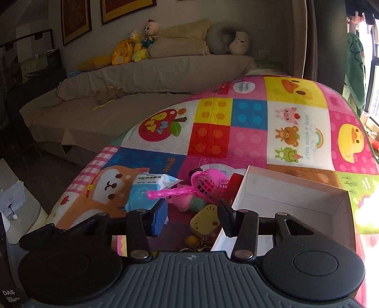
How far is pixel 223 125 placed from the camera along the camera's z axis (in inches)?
17.72

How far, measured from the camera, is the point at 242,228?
7.5cm

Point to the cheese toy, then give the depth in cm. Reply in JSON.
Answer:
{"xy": [205, 219], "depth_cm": 25.4}

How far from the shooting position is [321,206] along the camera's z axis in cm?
25.1

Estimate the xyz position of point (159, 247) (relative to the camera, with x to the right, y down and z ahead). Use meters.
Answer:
(-0.050, 0.135, 0.245)

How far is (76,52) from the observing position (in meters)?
1.57

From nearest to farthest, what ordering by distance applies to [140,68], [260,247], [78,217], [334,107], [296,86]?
[260,247]
[78,217]
[334,107]
[296,86]
[140,68]

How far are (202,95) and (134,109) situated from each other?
60.8 centimetres

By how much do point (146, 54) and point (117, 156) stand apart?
3.646ft

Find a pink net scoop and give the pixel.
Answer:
(203, 182)

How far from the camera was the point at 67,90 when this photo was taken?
5.327ft

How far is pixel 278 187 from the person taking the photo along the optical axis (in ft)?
0.91

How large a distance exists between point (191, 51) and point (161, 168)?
1007 mm

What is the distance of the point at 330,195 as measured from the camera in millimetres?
232

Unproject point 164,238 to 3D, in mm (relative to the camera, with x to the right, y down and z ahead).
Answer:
(-44, 124, 259)

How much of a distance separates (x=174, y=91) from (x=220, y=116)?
861mm

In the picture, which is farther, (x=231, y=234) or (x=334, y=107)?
(x=334, y=107)

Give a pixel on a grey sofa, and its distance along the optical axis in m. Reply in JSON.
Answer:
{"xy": [142, 79], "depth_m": 1.257}

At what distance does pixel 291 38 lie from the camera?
1.938 ft

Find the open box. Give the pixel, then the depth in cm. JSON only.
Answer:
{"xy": [295, 197], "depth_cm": 26.9}

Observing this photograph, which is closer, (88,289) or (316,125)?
(88,289)
